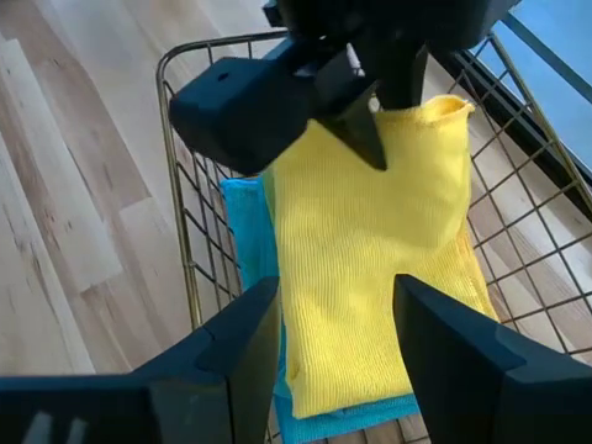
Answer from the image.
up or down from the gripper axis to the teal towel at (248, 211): down
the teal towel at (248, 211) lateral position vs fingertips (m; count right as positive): -0.05
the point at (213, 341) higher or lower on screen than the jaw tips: lower
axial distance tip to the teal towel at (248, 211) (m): 0.20
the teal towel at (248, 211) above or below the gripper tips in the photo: above
